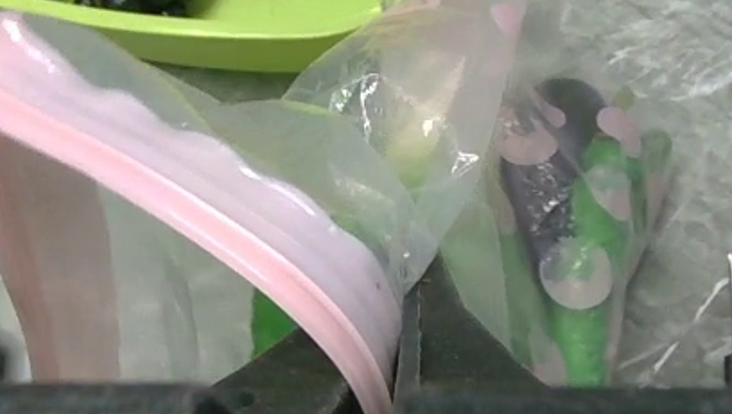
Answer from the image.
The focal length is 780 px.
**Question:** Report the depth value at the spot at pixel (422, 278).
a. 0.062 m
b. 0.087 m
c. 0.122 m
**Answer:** c.

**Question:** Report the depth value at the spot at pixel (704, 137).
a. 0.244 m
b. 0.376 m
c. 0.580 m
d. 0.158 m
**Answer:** b.

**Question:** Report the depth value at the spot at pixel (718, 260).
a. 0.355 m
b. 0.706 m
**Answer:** a.

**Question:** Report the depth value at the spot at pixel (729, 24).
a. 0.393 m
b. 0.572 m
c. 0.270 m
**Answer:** a.

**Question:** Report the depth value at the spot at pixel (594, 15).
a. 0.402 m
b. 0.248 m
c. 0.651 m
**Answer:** a.

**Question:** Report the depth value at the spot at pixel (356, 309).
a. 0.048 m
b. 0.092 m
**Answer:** b.

